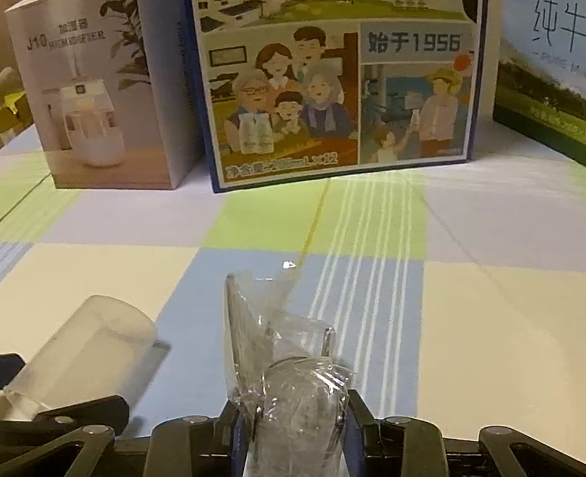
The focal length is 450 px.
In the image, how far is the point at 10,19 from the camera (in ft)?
0.990

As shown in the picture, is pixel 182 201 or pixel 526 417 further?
pixel 182 201

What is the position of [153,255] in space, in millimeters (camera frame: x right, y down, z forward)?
(-95, 10, 305)

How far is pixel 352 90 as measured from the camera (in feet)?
1.095

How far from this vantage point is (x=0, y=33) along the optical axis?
1.327 meters

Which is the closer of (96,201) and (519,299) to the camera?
(519,299)

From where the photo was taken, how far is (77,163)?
0.378 m

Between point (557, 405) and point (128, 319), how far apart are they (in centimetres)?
24.0

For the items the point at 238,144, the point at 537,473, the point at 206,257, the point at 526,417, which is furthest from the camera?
the point at 238,144

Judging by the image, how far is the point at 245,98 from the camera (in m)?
0.324

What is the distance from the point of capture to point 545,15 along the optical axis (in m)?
0.358

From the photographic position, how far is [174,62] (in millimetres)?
341

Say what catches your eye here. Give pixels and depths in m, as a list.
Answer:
- cup [93, 350]: 0.236 m
- jug [289, 357]: 0.136 m

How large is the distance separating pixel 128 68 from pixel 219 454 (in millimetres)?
305

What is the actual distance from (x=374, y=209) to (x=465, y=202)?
73mm

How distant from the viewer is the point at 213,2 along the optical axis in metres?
0.279

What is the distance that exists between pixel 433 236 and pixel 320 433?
0.697ft

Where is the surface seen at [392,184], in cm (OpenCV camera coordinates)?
(7.9, -4.4, 36.0)
